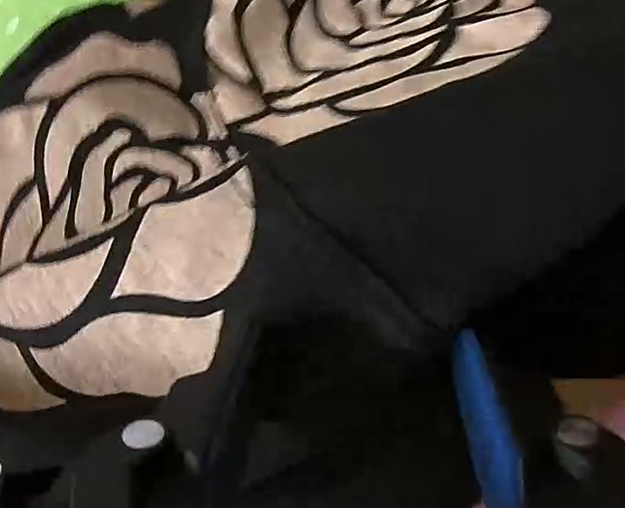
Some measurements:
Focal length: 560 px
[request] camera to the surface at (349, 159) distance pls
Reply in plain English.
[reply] The surface at (349, 159) has a depth from the camera of 5.9 inches.
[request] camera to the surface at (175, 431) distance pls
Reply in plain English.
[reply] The surface at (175, 431) has a depth from the camera of 3.3 inches.
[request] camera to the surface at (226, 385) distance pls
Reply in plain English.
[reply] The surface at (226, 385) has a depth from the camera of 3.7 inches.
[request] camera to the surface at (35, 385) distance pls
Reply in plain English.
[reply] The surface at (35, 385) has a depth from the camera of 5.7 inches.
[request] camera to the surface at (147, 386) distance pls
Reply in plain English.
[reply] The surface at (147, 386) has a depth from the camera of 5.3 inches.
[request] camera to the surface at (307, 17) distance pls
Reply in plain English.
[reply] The surface at (307, 17) has a depth from the camera of 8.4 inches.
